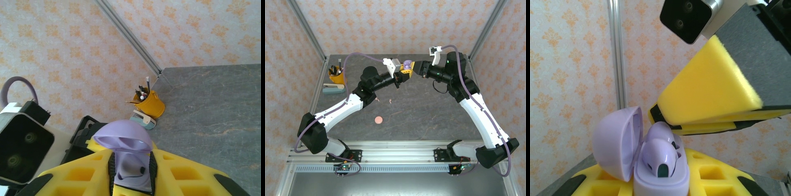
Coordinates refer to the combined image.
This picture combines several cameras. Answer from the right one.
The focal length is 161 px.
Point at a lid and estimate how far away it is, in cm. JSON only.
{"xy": [617, 142], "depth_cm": 5.1}
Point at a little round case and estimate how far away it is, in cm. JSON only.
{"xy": [660, 185], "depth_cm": 5.0}
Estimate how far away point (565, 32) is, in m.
0.519
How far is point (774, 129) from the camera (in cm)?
56.7
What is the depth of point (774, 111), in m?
0.067
